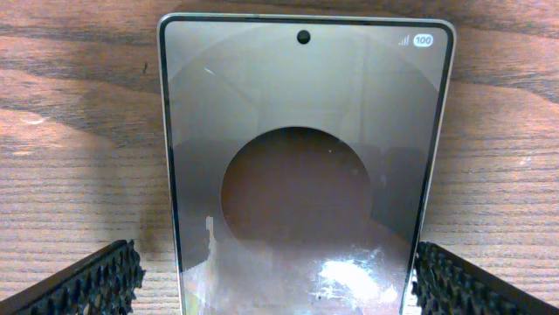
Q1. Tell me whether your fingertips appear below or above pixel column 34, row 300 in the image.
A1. above

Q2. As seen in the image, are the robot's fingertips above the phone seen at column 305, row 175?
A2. no

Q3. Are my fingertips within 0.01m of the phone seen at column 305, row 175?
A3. no

